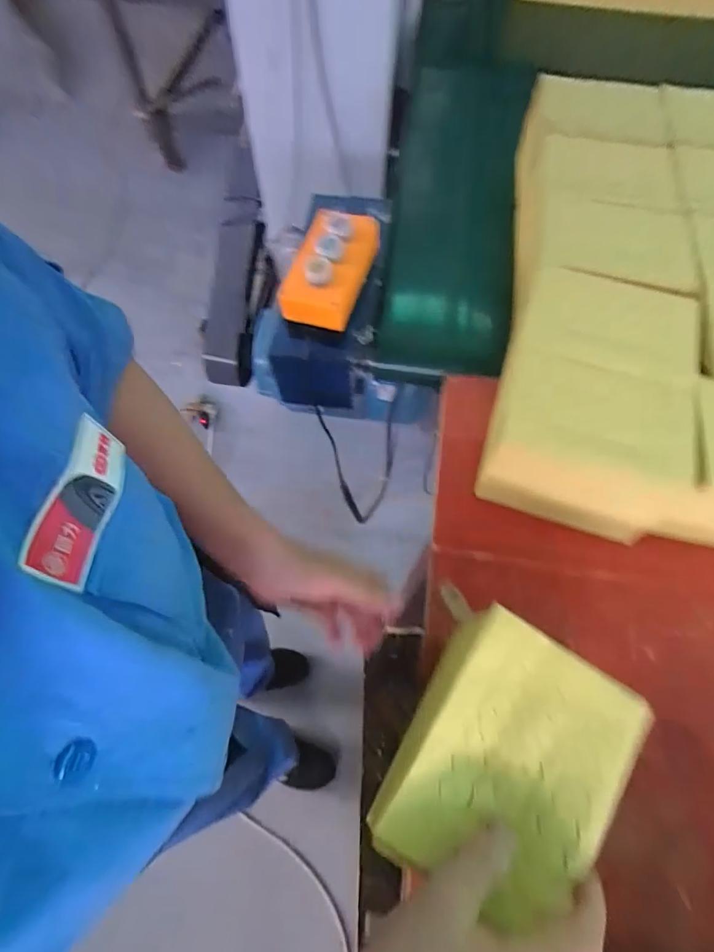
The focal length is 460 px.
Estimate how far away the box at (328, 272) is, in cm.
52.7
